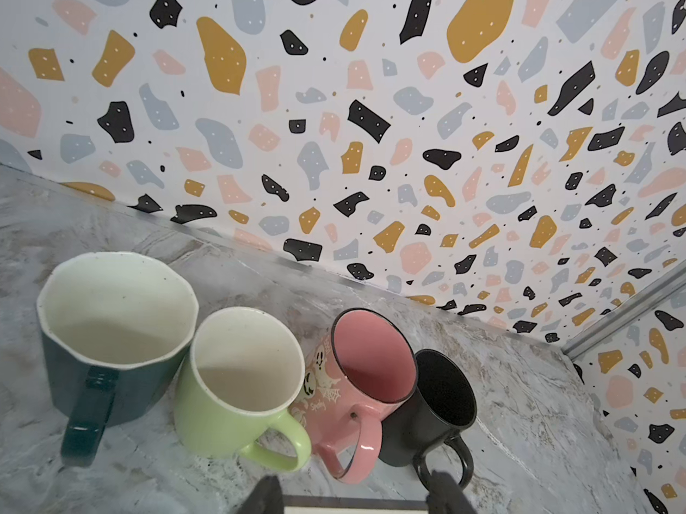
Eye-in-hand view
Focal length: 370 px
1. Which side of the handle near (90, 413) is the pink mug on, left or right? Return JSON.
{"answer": "right"}
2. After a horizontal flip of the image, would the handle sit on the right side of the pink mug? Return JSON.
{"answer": "yes"}
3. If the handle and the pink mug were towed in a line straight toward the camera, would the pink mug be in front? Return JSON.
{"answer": "no"}
